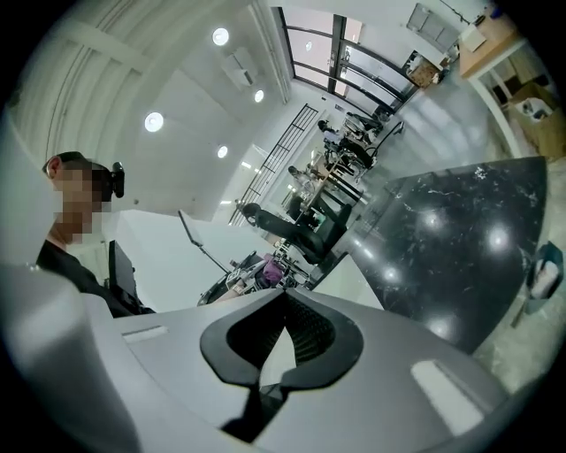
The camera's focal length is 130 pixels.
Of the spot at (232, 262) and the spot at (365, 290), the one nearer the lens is the spot at (365, 290).
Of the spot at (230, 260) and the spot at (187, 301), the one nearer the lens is the spot at (187, 301).
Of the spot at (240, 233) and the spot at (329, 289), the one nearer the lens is the spot at (329, 289).
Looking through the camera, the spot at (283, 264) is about 542 millimetres away.
